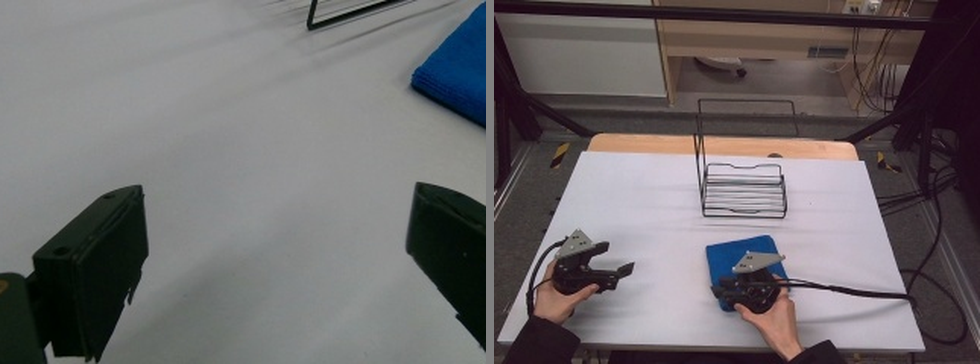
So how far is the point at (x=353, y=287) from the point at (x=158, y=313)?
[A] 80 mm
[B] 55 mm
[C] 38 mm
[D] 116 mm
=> A
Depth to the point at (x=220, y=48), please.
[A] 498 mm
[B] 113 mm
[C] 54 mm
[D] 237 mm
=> D
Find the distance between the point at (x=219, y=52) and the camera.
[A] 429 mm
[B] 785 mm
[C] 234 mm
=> C
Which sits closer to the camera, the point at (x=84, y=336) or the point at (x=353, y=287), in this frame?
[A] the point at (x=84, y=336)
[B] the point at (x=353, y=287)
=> A
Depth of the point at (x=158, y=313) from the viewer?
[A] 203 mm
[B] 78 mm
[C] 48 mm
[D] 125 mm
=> D
